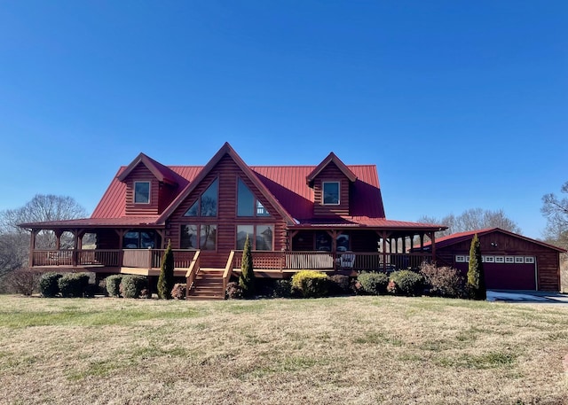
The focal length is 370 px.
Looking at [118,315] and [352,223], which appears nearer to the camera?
[118,315]

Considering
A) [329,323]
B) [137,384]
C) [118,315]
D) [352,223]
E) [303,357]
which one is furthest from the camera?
[352,223]

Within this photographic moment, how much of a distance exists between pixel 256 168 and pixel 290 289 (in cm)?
1117

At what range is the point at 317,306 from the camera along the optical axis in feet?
40.8

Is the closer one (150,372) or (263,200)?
(150,372)

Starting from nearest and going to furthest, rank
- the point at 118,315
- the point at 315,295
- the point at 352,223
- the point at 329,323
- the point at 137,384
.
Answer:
the point at 137,384, the point at 329,323, the point at 118,315, the point at 315,295, the point at 352,223

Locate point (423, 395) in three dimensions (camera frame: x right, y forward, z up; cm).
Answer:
(205, 538, -284)

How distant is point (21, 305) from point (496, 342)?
15.5 metres

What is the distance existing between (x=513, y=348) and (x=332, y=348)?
3.75 meters

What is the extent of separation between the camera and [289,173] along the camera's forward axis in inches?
965

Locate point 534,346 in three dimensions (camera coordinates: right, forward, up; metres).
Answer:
(5.28, 7.70, -3.04)

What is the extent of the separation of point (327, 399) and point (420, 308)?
24.5ft

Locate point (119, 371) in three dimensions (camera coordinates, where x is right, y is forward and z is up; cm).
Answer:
(-283, 629, -292)

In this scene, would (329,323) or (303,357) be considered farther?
(329,323)

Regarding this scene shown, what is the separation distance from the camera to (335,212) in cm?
2091

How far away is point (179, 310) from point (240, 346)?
17.0ft

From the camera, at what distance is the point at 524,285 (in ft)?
72.8

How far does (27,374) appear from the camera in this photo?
624 centimetres

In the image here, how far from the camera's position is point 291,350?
7.37 metres

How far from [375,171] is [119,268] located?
16.4 m

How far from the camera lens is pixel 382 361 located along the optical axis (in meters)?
6.78

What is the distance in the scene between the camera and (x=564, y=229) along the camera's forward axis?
4281 centimetres

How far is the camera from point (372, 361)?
267 inches
